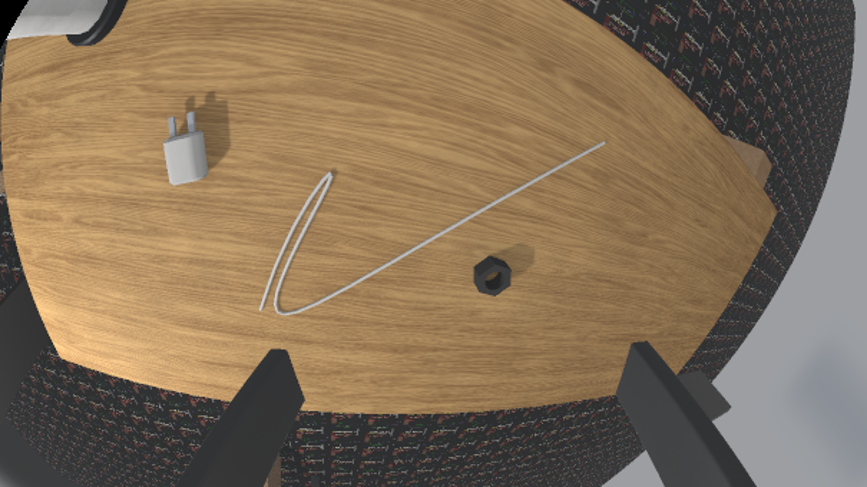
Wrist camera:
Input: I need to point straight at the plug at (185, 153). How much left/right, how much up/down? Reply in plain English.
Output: Jog 0.233 m to the left and 0.091 m up.
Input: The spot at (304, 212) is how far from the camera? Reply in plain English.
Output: The depth is 0.277 m.
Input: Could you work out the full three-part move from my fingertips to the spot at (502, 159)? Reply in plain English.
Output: Roughly 0.046 m to the right, 0.058 m up and 0.251 m forward.
